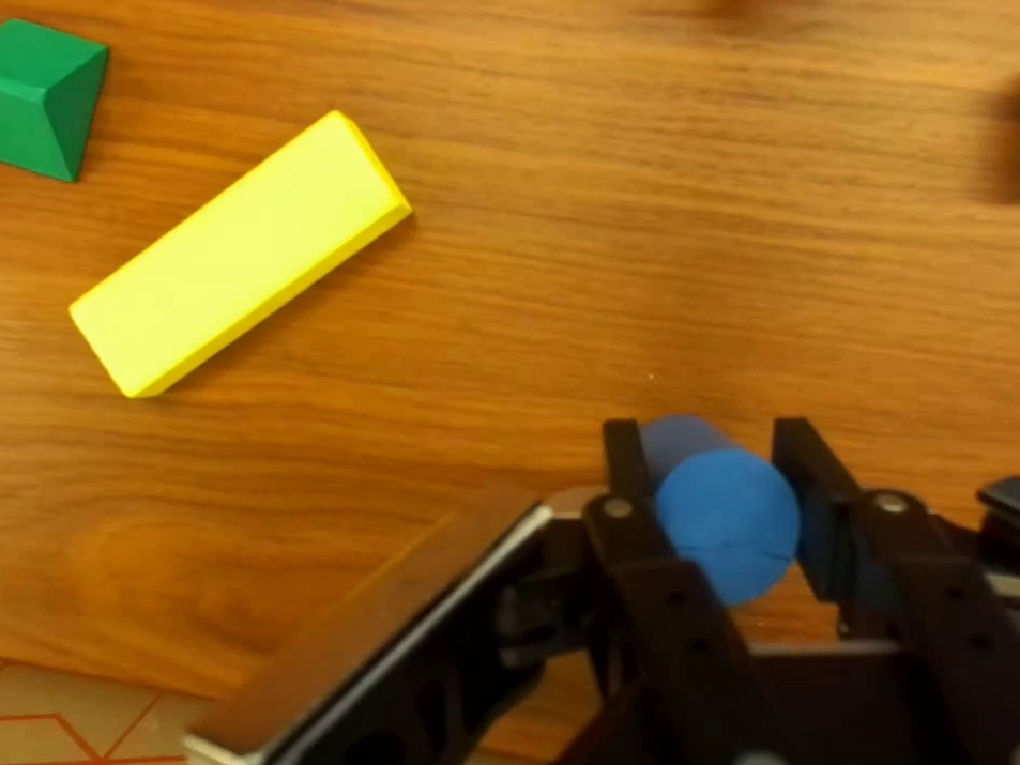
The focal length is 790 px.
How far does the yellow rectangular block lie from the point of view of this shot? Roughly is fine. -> 208 millimeters
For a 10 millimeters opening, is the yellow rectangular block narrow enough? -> No
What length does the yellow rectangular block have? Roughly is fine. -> 94 millimeters
